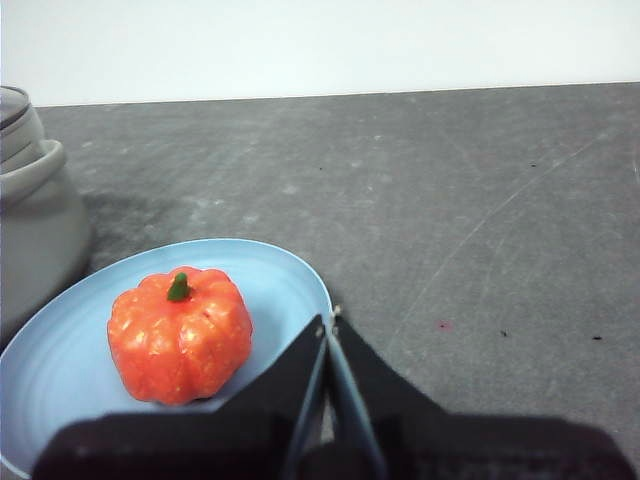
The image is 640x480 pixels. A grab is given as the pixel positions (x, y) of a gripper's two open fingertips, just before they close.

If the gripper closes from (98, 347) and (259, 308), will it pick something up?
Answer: Yes

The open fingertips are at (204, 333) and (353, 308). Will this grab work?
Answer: No

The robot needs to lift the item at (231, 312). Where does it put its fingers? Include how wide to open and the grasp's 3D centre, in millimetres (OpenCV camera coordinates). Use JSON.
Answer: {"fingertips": [[97, 362], [255, 296]], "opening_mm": 90, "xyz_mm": [-83, 51, 257]}

